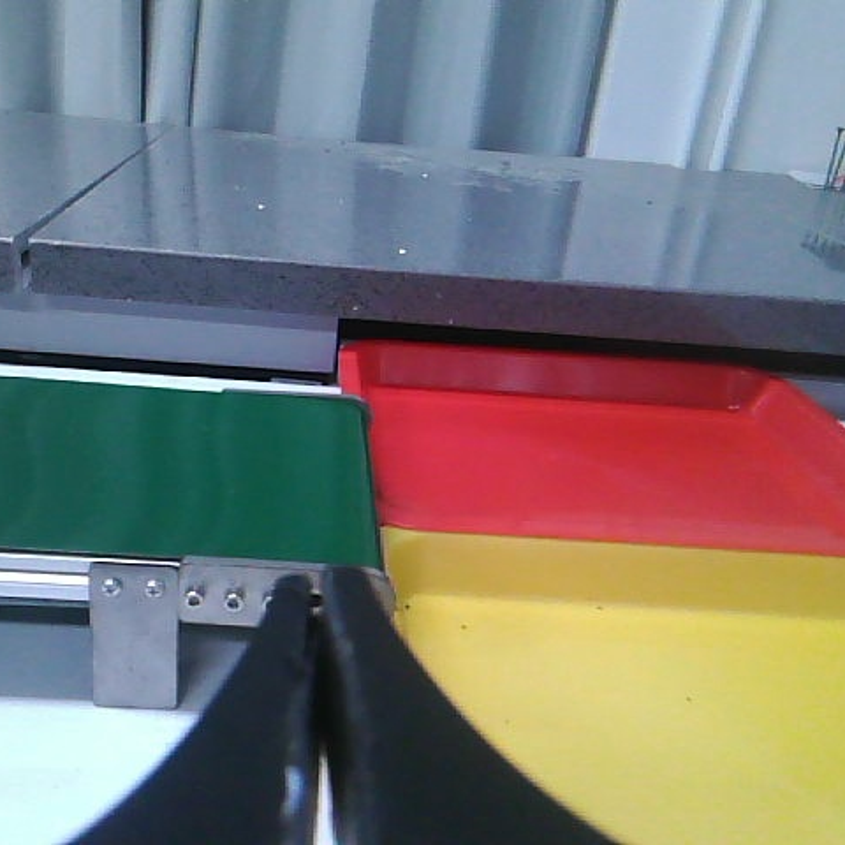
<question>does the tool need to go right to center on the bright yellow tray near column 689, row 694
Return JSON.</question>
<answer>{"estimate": true}</answer>
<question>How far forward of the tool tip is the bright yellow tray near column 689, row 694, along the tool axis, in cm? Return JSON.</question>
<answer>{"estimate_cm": 20.8}</answer>
